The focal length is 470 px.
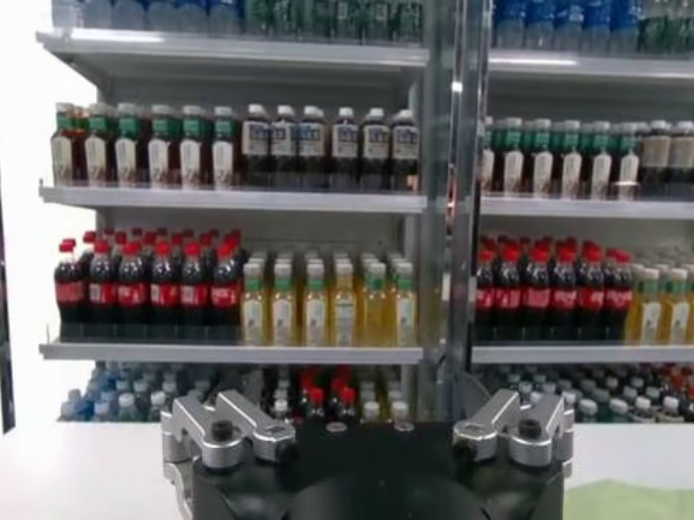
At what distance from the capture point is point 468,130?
0.97 meters

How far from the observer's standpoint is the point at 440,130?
3.372ft

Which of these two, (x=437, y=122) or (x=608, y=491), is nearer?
(x=608, y=491)

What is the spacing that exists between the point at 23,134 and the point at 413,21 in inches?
53.92

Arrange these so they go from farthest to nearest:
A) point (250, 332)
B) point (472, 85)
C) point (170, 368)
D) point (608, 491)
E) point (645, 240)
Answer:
point (645, 240) → point (170, 368) → point (250, 332) → point (472, 85) → point (608, 491)

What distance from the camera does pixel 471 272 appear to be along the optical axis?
997 mm

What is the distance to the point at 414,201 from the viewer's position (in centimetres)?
111.0

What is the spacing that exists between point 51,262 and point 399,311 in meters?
1.30

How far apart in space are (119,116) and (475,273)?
34.43 inches

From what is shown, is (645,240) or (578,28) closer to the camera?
(578,28)

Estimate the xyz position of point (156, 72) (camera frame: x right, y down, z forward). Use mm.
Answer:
(-516, -505, 1238)

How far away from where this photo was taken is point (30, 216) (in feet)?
5.29

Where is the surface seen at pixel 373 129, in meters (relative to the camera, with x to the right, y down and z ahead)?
(0.062, -0.306, 1.095)

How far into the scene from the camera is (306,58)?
108.6 centimetres

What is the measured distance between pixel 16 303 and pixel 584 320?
1861 millimetres

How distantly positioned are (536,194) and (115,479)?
41.69 inches

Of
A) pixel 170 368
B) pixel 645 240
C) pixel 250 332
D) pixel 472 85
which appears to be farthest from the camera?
pixel 645 240

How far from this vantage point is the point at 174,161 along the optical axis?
107.9 cm

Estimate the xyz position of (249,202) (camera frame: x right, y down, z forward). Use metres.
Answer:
(-0.224, -0.131, 1.061)

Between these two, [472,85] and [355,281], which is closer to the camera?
[472,85]

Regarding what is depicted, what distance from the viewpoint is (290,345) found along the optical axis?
110.8cm

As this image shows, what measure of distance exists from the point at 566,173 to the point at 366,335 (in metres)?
0.63

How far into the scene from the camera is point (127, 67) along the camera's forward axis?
1.20 meters
